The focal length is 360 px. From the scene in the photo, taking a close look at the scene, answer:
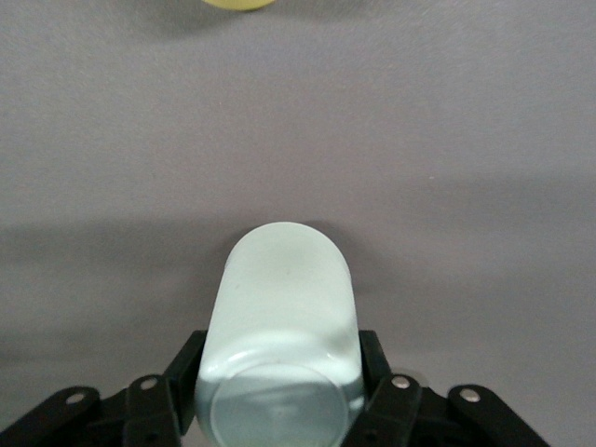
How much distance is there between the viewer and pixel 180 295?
0.222 meters

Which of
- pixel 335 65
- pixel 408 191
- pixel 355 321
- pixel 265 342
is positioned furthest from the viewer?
pixel 408 191

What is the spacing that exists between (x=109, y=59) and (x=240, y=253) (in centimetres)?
12.1

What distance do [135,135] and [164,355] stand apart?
0.139 m

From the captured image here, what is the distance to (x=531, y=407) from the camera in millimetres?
256

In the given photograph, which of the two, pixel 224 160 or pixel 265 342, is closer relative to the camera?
pixel 265 342

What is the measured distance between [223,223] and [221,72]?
0.268ft

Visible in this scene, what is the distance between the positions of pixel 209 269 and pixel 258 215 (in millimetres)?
45

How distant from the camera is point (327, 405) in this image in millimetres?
114

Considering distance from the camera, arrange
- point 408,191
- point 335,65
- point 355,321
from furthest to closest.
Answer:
point 408,191, point 335,65, point 355,321

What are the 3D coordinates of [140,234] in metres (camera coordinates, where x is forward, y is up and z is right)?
(0.210, -0.005, -0.094)

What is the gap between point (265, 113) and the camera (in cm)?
19.3

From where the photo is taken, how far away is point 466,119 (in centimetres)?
19.7

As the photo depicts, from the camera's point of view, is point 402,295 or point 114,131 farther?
point 402,295

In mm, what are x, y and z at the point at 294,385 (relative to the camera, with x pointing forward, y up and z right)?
(111, -50, -2)

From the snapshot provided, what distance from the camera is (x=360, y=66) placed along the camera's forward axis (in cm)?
18.8

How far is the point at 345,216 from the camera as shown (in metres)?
0.211

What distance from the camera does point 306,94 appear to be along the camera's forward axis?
0.626 ft

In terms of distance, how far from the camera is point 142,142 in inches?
7.68

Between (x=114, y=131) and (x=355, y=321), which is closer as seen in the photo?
(x=355, y=321)

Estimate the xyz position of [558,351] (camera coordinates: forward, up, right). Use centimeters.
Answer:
(24.3, -8.6, 17.6)

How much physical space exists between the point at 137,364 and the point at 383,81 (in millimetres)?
230
